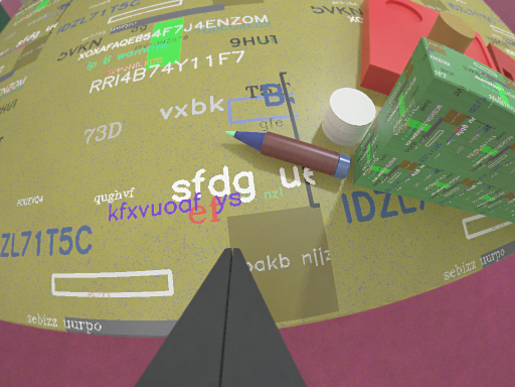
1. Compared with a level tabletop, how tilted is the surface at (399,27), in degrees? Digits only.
0
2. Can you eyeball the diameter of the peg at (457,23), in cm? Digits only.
4.8
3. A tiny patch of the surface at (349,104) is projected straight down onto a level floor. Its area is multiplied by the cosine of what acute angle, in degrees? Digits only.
0
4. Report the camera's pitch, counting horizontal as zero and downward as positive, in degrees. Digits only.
69
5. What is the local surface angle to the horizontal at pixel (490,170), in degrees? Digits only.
90
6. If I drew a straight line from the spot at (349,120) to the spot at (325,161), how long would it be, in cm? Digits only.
3.7
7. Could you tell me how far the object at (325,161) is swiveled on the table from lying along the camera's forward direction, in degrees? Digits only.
70
